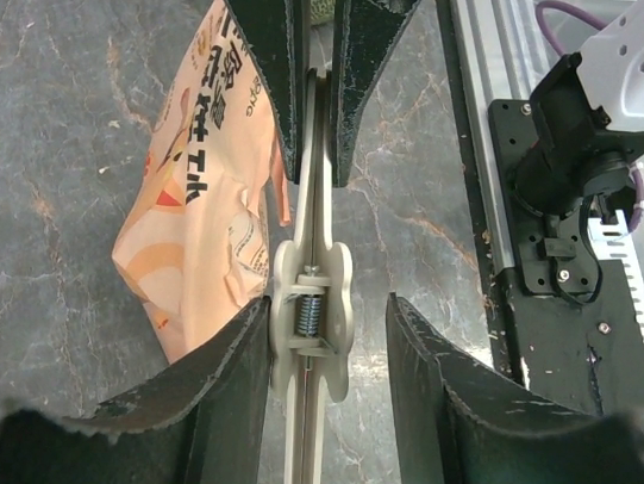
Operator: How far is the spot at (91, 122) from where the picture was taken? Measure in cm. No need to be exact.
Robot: 47 centimeters
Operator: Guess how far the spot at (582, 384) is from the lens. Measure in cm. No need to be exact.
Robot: 41 centimeters
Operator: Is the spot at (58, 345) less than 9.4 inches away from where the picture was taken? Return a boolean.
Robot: False
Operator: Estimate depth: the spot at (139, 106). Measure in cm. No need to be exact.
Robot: 48 centimeters
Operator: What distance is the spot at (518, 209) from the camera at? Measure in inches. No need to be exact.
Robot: 18 inches
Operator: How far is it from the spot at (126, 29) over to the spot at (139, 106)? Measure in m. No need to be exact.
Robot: 0.09 meters
